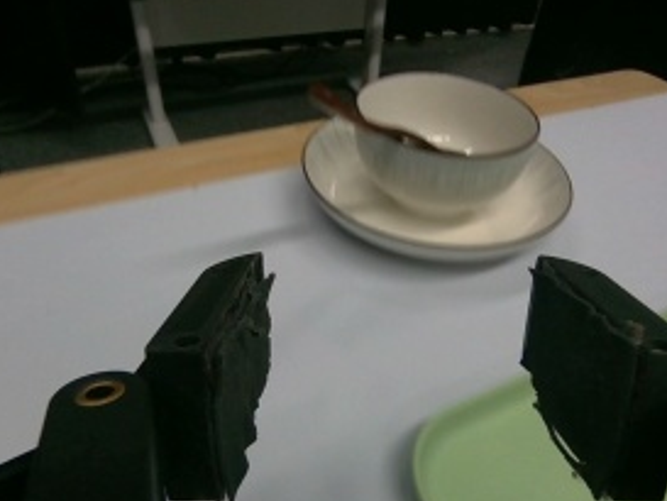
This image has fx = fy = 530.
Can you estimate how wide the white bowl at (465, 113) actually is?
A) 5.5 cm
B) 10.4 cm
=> B) 10.4 cm
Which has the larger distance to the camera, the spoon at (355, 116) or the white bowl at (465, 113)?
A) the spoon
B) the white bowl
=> B) the white bowl
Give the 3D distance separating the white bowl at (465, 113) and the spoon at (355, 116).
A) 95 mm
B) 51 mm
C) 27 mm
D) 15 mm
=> A) 95 mm
